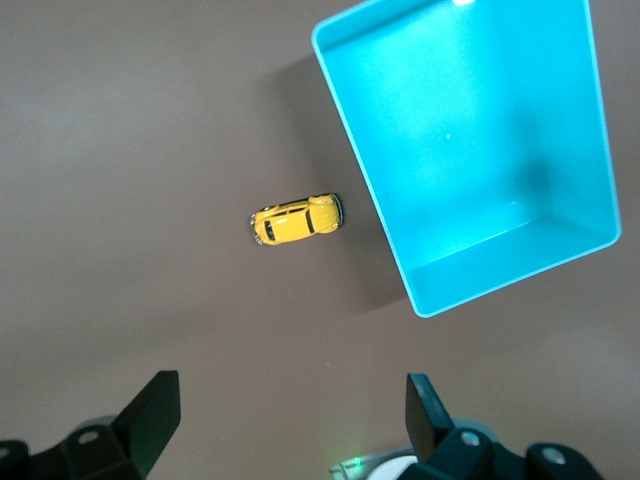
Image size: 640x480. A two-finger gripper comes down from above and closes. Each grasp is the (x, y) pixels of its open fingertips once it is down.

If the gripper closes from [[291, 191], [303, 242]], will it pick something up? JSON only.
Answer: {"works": true}

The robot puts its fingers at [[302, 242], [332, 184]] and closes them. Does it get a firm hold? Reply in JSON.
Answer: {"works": false, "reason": "blocked"}

